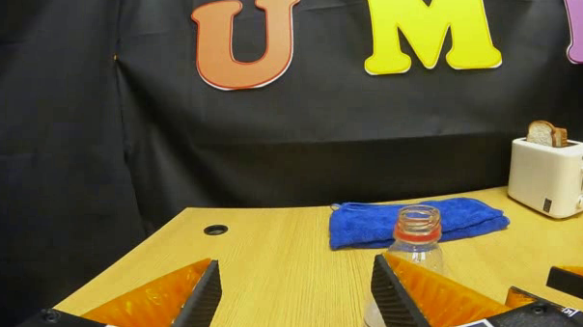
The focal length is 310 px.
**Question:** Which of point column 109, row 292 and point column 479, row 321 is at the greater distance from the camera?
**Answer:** Point column 109, row 292.

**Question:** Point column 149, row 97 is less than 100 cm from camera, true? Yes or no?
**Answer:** Yes.

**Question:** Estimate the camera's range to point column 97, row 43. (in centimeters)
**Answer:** Approx. 64.4 cm.

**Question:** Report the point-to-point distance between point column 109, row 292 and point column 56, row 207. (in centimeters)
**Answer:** Approx. 36.4 cm.

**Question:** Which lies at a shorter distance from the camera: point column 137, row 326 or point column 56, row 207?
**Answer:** Point column 137, row 326.

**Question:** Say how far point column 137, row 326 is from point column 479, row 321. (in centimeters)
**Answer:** Approx. 11.3 cm.

